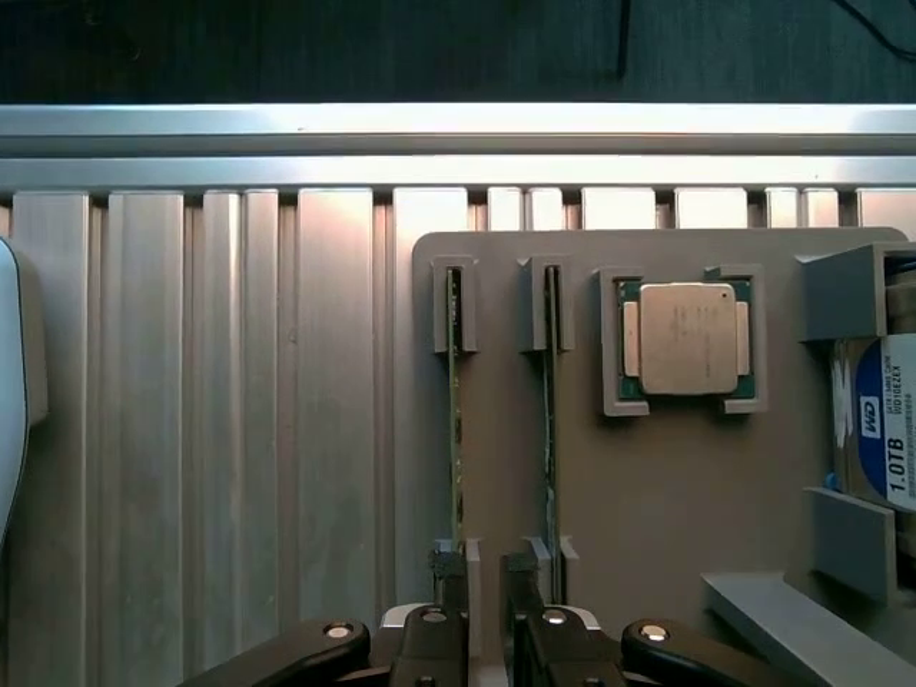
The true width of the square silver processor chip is 3.9 centimeters.
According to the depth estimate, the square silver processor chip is 21.5 centimeters from the camera.
